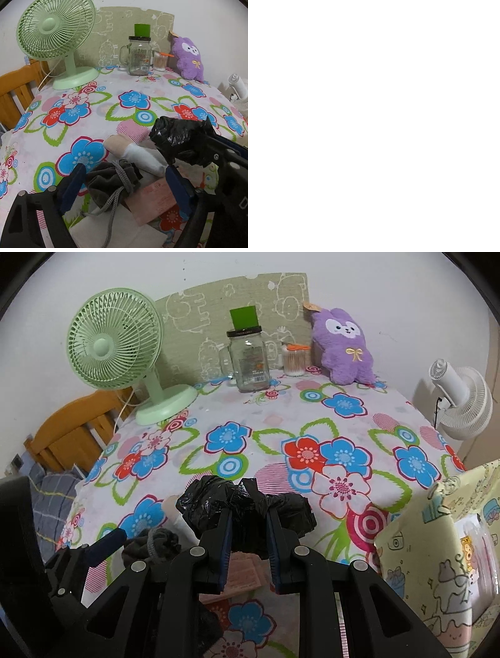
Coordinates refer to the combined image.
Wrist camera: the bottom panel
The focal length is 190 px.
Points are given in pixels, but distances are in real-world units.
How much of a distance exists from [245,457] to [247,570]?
0.482 feet

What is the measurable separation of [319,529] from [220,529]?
0.377 ft

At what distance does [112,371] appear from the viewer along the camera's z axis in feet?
0.846

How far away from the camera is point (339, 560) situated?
14.4 centimetres

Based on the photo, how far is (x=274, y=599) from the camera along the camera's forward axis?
0.133m

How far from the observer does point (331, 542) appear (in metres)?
0.158

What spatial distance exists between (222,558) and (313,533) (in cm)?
12.0

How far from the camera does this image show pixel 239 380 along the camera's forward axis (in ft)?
1.251

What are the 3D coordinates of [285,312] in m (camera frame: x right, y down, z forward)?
(0.096, -0.393, 0.372)

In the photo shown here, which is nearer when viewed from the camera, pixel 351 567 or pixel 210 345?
pixel 351 567

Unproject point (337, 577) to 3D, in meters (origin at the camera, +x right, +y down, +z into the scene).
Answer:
(0.037, 0.047, 0.065)

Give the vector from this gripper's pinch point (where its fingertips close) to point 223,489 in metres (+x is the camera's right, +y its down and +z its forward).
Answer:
(-0.018, -0.020, 0.002)

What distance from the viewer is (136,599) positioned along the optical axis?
47 mm

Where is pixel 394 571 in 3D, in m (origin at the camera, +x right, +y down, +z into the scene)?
(0.109, 0.079, 0.096)

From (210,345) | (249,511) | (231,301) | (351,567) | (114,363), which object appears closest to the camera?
(351,567)

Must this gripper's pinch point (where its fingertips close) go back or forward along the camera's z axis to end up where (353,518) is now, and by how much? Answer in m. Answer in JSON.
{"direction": "forward", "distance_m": 0.039}

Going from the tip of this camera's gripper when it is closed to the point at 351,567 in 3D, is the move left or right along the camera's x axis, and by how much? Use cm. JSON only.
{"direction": "right", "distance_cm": 4.3}

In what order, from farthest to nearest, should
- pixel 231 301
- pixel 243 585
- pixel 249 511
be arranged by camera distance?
pixel 231 301, pixel 243 585, pixel 249 511

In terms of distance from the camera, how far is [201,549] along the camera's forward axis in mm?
78

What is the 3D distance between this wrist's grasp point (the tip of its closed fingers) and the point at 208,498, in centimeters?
3.2

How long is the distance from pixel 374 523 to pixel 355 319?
0.539m

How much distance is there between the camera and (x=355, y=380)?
36.3cm

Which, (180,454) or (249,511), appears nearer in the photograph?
(249,511)

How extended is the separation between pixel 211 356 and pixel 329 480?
44.9 cm

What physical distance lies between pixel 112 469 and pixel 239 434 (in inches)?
10.01

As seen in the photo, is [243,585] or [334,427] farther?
[334,427]

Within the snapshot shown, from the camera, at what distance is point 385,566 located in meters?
0.111
